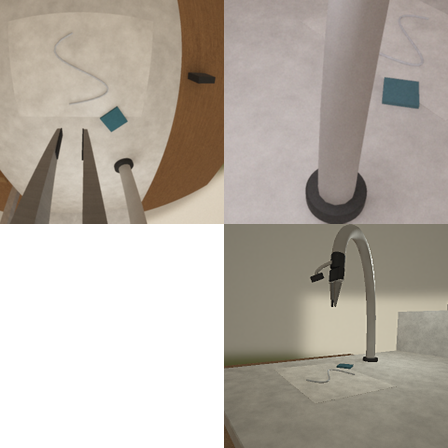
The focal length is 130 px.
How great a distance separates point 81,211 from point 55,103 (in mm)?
922

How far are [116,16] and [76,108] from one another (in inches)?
11.96

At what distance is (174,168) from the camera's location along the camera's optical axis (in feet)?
7.64

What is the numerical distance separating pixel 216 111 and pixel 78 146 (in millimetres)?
2474

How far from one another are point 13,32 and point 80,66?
9.13 inches

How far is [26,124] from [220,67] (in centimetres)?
242.6

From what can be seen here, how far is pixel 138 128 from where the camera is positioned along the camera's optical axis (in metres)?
0.49

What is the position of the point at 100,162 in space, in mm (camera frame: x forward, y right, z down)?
(535, -46, 217)

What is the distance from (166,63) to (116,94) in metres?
0.20

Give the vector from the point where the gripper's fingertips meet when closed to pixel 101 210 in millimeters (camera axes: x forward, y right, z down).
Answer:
(-62, 31, 25)

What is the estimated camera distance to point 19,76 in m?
0.31

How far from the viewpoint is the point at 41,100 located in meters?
0.36

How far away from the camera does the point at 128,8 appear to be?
292 millimetres

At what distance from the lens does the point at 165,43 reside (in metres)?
0.36

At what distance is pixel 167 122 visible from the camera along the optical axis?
1.666 feet

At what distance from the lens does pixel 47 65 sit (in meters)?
0.32

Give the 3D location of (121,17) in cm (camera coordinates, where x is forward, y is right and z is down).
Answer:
(30.2, 4.2, -26.2)

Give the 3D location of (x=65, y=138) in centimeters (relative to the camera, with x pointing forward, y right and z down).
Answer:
(44.5, -16.8, 9.9)

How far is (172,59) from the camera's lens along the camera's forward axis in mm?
389
